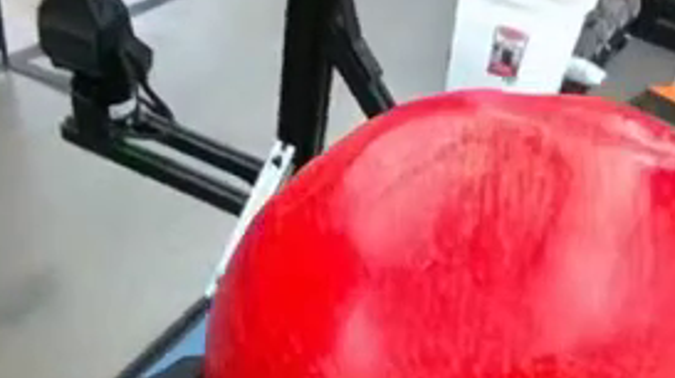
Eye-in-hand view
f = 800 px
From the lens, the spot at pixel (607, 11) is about two hundred ninety-one centimetres away.
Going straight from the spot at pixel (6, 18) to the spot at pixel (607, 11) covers two hundred seven centimetres.
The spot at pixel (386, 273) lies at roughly eight centimetres from the camera.
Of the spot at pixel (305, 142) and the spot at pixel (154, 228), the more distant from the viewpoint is the spot at pixel (154, 228).
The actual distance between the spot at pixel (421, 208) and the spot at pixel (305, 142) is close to sixty-five centimetres.
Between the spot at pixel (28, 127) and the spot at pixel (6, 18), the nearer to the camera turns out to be the spot at pixel (28, 127).
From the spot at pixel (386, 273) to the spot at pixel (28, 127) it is two hundred forty-nine centimetres.
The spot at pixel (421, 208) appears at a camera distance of eight centimetres.
